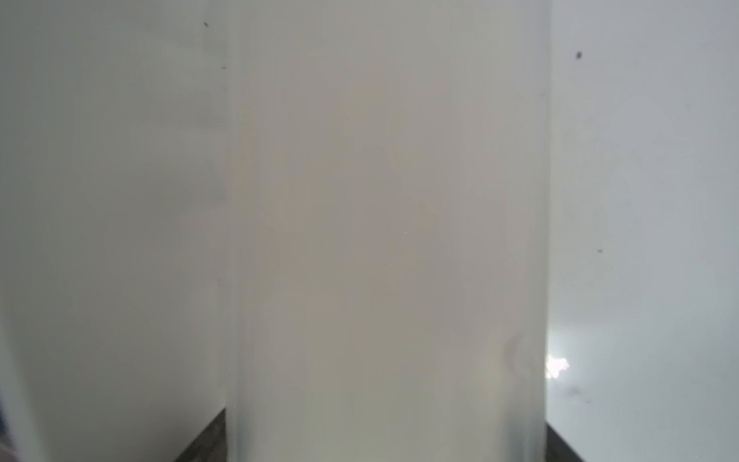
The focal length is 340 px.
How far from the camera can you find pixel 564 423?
12.4cm

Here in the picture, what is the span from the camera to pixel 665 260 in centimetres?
10.4

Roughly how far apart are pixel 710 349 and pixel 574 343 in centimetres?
4.2

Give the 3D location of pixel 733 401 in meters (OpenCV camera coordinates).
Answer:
(0.124, 0.054, 0.112)

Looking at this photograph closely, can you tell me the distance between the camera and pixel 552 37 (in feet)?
0.312

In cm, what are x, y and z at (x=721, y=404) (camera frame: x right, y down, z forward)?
(12.1, 5.5, 11.3)

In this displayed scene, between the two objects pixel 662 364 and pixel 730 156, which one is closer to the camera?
pixel 730 156

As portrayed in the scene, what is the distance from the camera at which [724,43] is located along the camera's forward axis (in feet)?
0.286

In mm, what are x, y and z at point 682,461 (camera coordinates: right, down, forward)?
(111, 76, 118)

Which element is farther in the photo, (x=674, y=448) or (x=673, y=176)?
(x=674, y=448)

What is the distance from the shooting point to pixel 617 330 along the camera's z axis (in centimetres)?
11.4

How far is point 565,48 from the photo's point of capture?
0.094 metres

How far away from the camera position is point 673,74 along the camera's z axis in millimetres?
91

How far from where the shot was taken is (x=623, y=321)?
0.112 metres

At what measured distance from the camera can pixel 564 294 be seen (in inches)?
4.40

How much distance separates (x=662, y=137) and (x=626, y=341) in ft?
0.211

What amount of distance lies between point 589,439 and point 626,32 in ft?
0.419

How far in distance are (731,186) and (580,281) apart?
4.8 cm

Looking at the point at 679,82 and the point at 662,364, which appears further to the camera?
the point at 662,364

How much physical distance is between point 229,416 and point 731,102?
0.159m
